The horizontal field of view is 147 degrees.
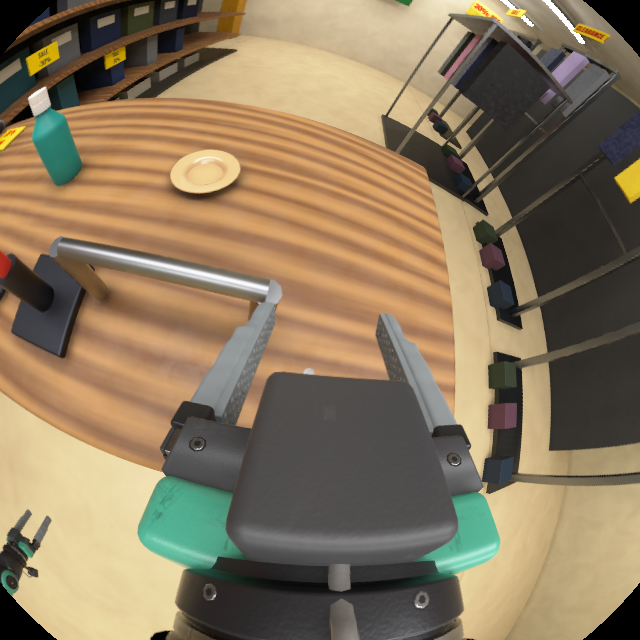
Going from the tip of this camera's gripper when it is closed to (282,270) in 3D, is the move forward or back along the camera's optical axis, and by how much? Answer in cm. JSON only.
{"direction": "forward", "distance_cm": 13.6}

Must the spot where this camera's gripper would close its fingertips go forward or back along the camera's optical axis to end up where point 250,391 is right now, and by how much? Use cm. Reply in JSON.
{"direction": "forward", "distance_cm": 8.1}

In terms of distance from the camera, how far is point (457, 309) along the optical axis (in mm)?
1605

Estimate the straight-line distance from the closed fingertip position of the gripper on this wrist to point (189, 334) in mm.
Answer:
166

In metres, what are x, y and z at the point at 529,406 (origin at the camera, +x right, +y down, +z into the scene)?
(1.944, 0.803, 1.643)

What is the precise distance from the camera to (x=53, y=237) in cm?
20.4

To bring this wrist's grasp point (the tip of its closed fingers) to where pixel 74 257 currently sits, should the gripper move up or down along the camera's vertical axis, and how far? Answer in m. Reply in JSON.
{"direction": "up", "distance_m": 0.049}

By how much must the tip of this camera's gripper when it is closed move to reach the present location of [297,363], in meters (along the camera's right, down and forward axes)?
(-0.030, 0.049, 0.107)

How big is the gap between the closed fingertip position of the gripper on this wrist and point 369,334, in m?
0.159

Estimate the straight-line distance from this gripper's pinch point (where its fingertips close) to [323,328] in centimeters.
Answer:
13.0

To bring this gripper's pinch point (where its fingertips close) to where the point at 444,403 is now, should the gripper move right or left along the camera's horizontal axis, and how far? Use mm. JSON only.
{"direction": "right", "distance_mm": 45}

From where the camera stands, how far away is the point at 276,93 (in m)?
1.897

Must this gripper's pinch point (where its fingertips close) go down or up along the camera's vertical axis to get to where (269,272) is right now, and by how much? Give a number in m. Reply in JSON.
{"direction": "up", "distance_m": 0.058}

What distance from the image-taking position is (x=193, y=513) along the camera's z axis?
35 millimetres

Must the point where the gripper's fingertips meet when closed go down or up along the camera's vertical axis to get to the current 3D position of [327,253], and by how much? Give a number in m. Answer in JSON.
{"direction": "up", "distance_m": 0.090}

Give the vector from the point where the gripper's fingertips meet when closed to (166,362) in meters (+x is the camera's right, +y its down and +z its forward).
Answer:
(-0.168, 0.046, 0.060)

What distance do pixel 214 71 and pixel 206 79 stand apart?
37.2 cm

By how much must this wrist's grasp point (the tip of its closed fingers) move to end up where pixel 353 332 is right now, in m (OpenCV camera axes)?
(0.037, 0.016, 0.140)

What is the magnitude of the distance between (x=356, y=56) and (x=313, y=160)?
21.599ft

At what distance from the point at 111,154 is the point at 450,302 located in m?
0.675
